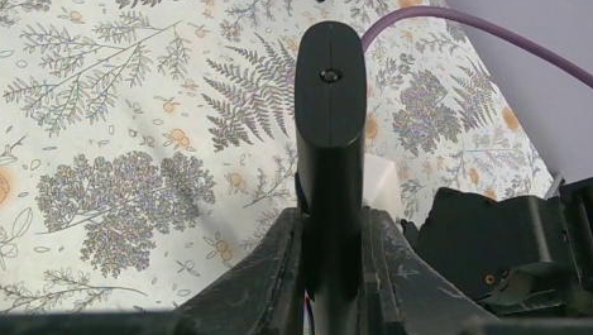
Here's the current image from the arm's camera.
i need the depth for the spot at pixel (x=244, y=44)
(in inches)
20.7
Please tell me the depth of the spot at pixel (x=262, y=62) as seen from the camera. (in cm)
53.3
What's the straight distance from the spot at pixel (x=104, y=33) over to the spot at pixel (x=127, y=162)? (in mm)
109
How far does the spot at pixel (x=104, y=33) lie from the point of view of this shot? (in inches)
17.3
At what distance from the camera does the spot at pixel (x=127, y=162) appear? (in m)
0.413
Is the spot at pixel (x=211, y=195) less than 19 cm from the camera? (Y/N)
N
